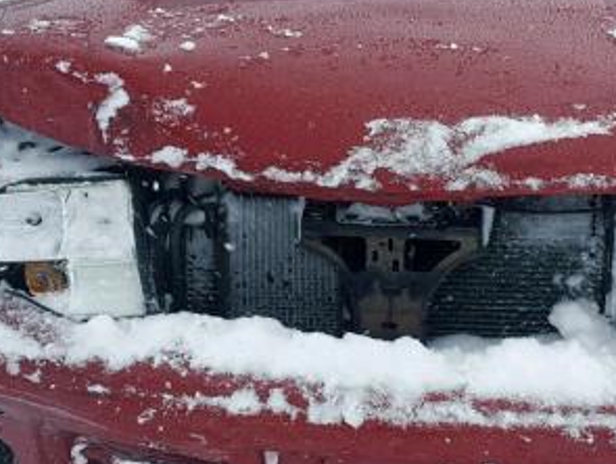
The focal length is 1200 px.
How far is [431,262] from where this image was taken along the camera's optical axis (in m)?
1.89

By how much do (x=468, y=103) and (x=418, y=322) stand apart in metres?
0.35

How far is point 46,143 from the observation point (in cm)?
200

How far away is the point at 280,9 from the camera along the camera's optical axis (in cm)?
219

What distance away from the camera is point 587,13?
2216 mm

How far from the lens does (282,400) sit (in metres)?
1.70

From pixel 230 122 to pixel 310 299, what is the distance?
0.32 meters

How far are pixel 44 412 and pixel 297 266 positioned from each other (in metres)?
0.44

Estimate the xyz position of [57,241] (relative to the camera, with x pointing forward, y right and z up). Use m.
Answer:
(1.92, -0.39, -0.01)

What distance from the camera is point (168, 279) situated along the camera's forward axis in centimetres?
194

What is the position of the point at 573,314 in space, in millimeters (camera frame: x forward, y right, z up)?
(1876, 422, -131)

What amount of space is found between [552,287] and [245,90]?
1.90 ft

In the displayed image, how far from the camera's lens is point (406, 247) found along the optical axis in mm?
1881

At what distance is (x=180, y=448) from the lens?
5.72ft

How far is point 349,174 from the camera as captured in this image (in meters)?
1.70

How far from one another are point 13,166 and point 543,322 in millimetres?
888

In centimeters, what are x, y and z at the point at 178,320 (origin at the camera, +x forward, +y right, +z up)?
(183, -19, -13)

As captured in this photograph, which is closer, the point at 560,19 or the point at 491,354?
the point at 491,354

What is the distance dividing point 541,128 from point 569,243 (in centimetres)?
25
